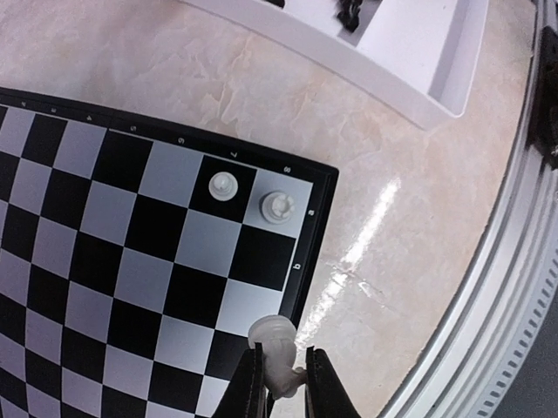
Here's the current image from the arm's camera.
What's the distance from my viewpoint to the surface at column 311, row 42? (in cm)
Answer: 17.5 centimeters
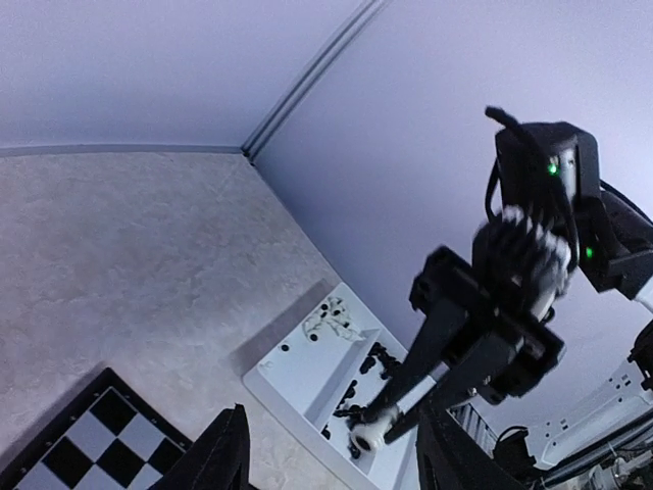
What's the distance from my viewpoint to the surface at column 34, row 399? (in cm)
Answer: 20.7 centimeters
